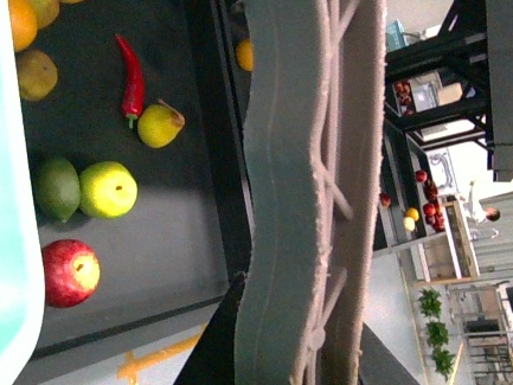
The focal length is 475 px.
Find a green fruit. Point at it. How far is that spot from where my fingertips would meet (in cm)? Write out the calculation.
Where the fingertips would meet: pixel (276, 289), depth ≈ 10.2 cm
Green fruit: pixel (59, 189), depth ≈ 58.1 cm
Ahead = object depth − fingertip depth = 58.1 − 10.2 = 47.9 cm
Right of the fingertips ≈ -22.5 cm
Down from the fingertips ≈ -2.3 cm
Total distance = √(ahead² + right² + down²) = √(47.9² + (-22.5)² + (-2.3)²) = 53.0 cm
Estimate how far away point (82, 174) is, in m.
0.64
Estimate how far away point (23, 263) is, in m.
0.23
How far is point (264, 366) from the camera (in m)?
0.06
